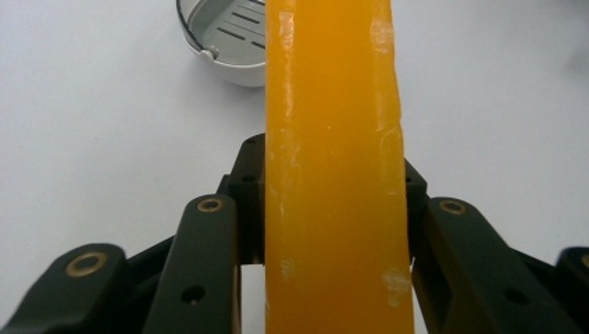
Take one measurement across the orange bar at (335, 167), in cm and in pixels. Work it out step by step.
Physical size ≈ 3.4 cm
Edge pixels: (266, 167), (403, 167)
Apparent size = 403 − 266 = 137 px
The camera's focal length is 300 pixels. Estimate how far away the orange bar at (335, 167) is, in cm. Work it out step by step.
Depth = focal length × physical size / apparent size = 300 × 3.4 / 137 = 7.4 cm
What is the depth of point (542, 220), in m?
0.217
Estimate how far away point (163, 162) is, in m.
0.210
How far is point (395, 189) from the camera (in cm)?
7.4
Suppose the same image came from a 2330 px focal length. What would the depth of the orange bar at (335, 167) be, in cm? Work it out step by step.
Depth = focal length × physical size / apparent size = 2330 × 3.4 / 137 = 57.8 cm
